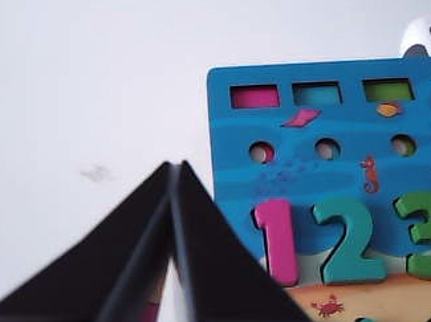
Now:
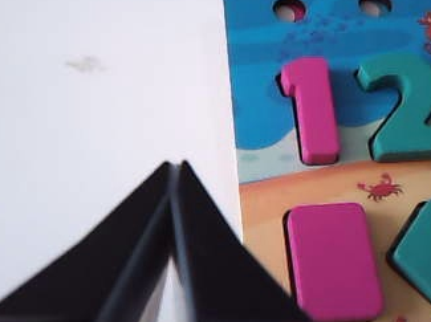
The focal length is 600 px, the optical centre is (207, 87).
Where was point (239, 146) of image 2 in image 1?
hidden
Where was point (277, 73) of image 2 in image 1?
[252, 208]
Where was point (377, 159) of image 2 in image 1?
[326, 283]
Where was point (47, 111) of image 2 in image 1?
[65, 220]
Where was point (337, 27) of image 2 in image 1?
[298, 168]
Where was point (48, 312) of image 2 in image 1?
on the gripper
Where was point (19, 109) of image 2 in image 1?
[42, 218]
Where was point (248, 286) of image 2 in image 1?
on the gripper
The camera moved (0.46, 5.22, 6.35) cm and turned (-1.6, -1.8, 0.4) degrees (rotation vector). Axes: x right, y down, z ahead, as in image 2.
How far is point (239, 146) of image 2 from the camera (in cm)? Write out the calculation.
Match in image 1: hidden, so can't triangulate
Depth ≈ 19.8 cm
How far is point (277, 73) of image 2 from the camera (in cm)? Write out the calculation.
Match in image 1: (252, 208)
Lens distortion: small
Corrected for the turn = (252, 208) rotated by (1.6, 1.8, -0.4) degrees = (272, 191)
Parallax in y = 191 - 73 = 118 px
Pixels from centre = 191 - 87 = 104 px
Depth = (focal length × move down - pixels from centre × move ahead) / parallax = (600 × 5.22 - 104 × 6.35) / 118 = (3132 - 660.4) / 118 = 2471.6 / 118 = 20.9 cm
